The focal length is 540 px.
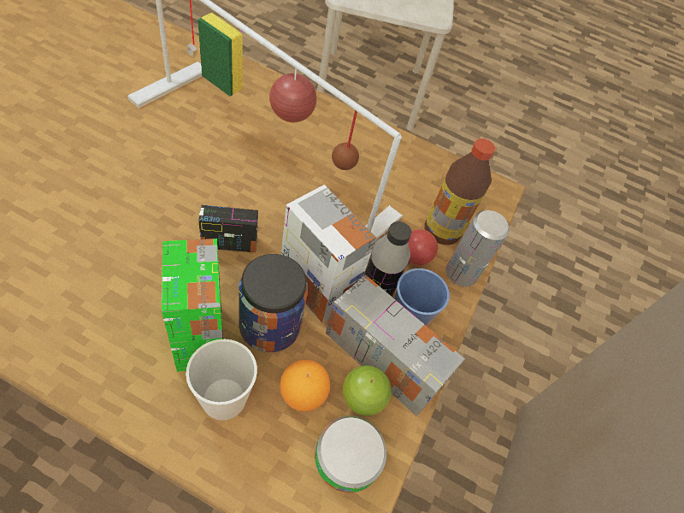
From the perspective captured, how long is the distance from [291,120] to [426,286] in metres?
0.308

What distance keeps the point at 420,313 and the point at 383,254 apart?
0.301 ft

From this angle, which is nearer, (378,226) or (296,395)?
(296,395)

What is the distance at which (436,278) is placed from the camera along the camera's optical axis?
751mm

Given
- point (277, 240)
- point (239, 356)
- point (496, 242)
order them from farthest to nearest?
point (277, 240) > point (496, 242) > point (239, 356)

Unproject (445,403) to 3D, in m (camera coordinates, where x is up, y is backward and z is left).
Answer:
(-0.420, -1.546, -0.295)

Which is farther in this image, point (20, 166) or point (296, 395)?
point (20, 166)

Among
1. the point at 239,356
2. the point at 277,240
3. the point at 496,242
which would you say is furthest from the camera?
the point at 277,240

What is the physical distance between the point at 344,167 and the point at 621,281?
1.512m

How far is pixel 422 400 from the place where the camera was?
68.1 cm

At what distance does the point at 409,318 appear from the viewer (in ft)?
2.284

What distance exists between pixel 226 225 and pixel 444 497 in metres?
1.014

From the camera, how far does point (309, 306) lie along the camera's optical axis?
2.569ft

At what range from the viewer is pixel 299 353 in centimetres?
74.5

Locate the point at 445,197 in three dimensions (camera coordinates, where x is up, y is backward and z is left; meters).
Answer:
(0.089, -0.819, -0.158)

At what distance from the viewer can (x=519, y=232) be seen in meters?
1.962

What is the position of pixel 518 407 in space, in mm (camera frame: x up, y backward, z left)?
(-440, -1573, -515)

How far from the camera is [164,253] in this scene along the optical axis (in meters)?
0.608

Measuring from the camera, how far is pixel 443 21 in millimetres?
1827

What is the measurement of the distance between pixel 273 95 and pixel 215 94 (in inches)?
11.62

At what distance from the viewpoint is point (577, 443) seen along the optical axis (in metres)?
1.095

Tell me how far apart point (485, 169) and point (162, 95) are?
599 millimetres

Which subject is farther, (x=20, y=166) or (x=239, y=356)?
(x=20, y=166)
